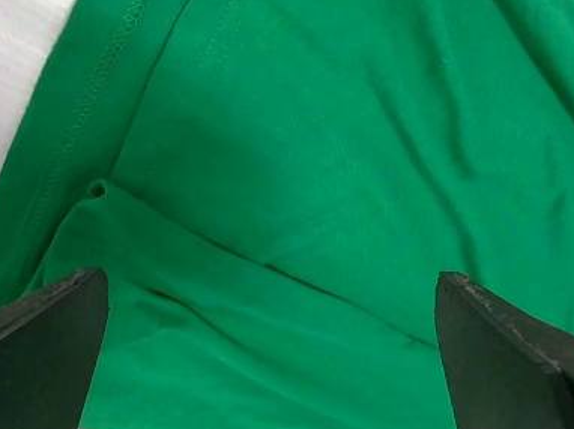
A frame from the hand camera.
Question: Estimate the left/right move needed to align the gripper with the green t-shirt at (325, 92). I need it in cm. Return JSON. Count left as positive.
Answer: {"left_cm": -1.9}

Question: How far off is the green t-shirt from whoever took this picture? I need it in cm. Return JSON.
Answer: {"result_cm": 22.9}

